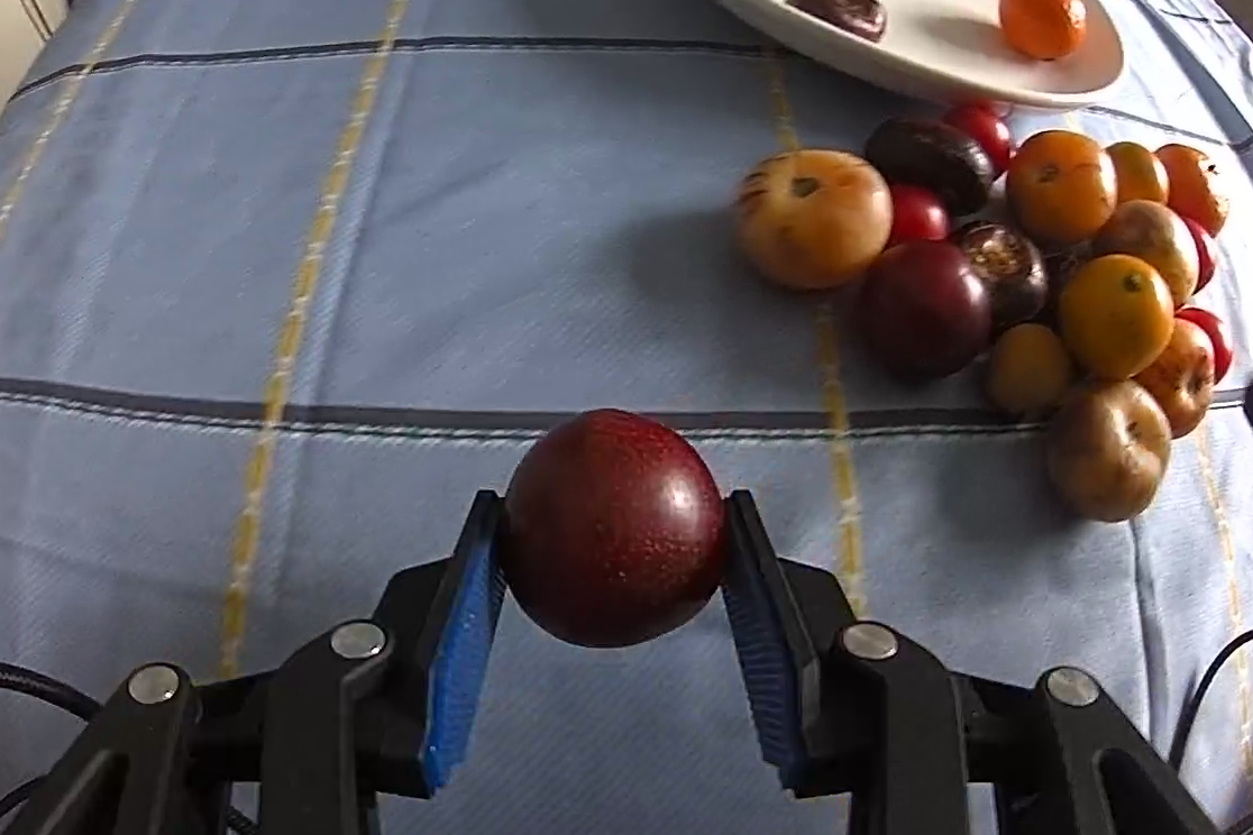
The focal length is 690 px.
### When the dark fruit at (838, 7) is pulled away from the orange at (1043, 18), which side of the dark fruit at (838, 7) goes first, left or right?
left

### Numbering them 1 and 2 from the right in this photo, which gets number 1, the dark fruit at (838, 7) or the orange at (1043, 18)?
the orange

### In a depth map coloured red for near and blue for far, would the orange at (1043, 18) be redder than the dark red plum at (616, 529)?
no

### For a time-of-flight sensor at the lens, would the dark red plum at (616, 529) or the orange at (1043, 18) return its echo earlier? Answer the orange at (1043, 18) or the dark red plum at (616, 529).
the dark red plum

